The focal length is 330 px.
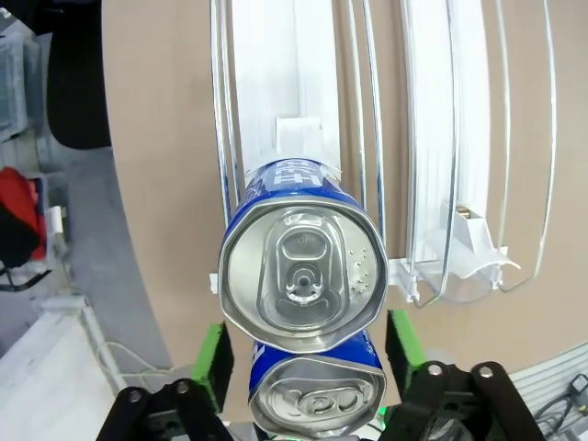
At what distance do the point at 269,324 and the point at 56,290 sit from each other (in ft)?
5.306

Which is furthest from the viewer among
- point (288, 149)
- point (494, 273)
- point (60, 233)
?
point (60, 233)

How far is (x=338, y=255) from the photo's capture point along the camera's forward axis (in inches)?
3.67

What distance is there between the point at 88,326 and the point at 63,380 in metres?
0.302

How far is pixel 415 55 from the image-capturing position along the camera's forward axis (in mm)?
195

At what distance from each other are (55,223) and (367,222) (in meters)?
1.325

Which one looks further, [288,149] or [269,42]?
[269,42]

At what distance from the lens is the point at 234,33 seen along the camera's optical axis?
0.609 feet

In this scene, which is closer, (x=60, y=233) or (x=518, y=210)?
(x=518, y=210)

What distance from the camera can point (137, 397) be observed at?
9.1 centimetres

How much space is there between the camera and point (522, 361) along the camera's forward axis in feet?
1.005

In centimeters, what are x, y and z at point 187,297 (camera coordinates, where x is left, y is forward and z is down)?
(9.1, 25.5, 4.8)

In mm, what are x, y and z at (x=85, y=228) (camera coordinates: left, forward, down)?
(866, 1152, -36)

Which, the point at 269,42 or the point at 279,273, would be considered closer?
the point at 279,273

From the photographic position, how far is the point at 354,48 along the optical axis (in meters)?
0.194

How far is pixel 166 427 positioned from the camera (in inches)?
3.58

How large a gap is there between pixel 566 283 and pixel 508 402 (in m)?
0.300

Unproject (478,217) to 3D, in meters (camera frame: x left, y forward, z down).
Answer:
(-0.120, 0.202, -0.014)

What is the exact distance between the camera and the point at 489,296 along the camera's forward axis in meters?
0.270

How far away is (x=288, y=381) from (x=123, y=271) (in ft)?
4.348

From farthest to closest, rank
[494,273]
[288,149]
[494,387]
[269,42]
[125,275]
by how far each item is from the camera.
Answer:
1. [125,275]
2. [494,273]
3. [269,42]
4. [288,149]
5. [494,387]

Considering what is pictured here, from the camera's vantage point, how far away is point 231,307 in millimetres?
97

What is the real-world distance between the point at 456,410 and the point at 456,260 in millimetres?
123
